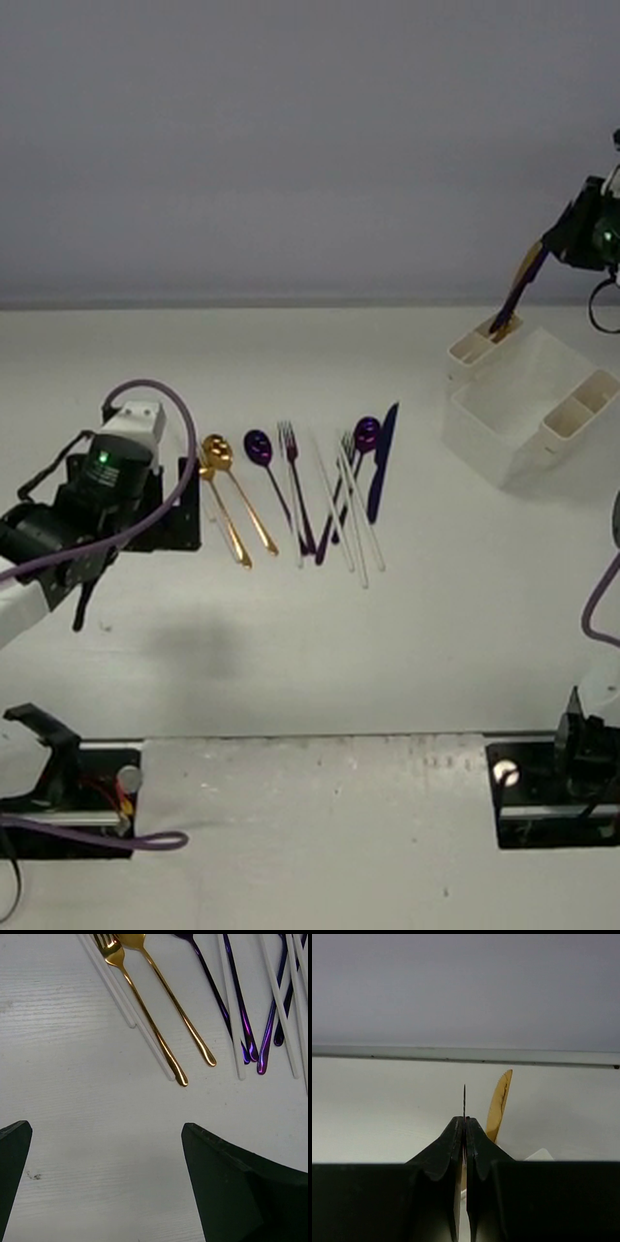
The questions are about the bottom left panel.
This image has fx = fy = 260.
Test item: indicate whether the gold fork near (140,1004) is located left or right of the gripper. Right, I think.
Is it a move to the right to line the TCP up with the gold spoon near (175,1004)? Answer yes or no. yes
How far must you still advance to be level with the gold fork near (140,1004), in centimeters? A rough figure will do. Estimated 18 centimeters.
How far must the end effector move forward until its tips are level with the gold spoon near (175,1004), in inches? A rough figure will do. Approximately 7 inches.
